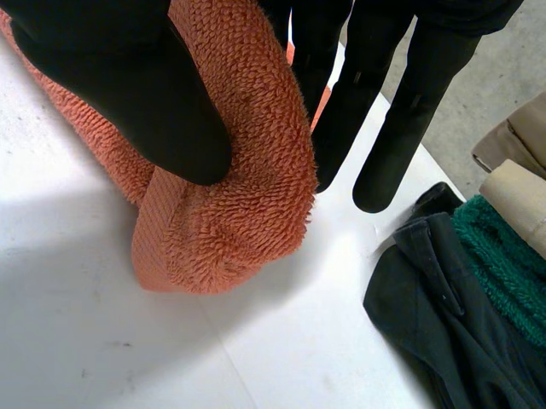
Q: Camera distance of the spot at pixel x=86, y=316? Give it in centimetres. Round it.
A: approximately 11cm
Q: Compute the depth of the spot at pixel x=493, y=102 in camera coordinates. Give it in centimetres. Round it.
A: approximately 51cm
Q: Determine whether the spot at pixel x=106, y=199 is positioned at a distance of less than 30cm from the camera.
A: yep
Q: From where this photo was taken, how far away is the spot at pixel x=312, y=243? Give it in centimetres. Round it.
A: approximately 21cm
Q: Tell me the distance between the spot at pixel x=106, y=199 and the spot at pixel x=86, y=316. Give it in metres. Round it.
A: approximately 0.05m
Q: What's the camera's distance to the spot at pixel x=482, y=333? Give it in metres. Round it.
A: approximately 0.18m
